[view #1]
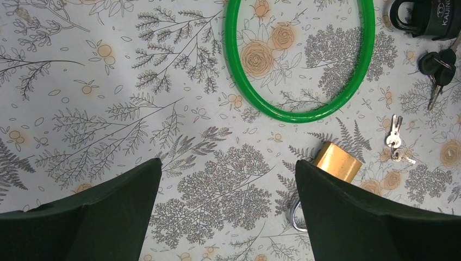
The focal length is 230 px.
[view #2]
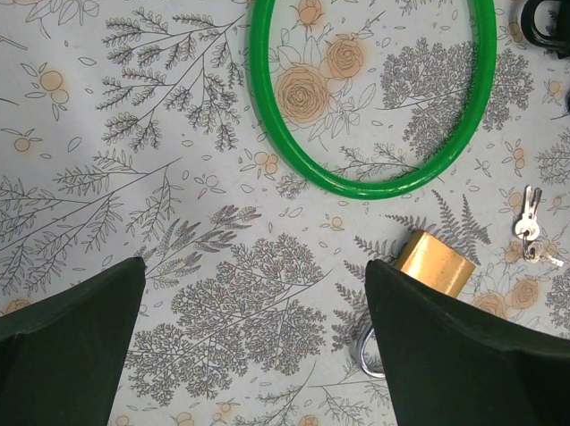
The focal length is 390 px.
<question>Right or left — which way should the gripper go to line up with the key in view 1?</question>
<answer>right</answer>
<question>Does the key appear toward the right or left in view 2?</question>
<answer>right</answer>
